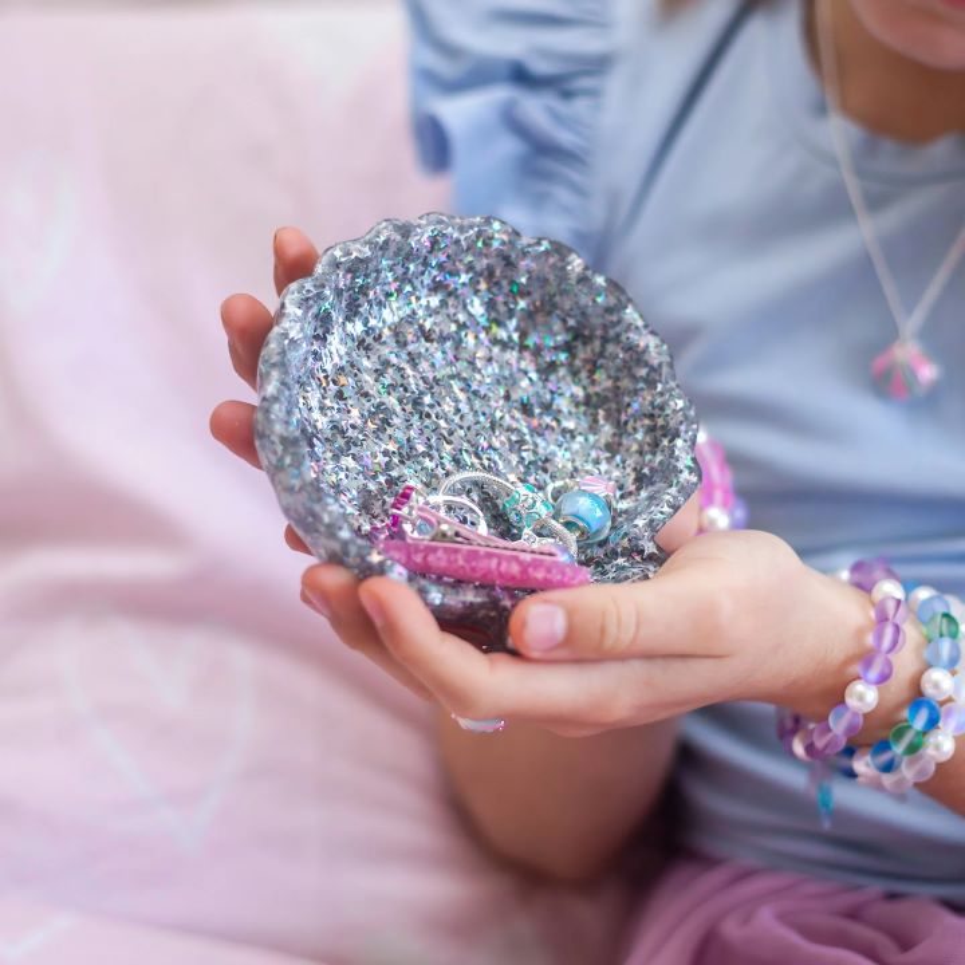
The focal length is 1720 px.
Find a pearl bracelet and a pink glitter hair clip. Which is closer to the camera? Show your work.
Pearl bracelet: pixel (928, 708), depth: about 44.5 cm
Pink glitter hair clip: pixel (471, 547), depth: about 37.8 cm
Comparison: 37.8 < 44.5
Answer: pink glitter hair clip
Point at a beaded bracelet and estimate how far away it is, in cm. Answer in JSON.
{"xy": [867, 670], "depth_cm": 44.0}
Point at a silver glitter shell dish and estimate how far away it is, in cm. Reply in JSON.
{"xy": [468, 396], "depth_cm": 43.6}
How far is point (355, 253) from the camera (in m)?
0.408
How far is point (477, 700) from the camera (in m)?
0.368
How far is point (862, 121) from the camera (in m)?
0.553
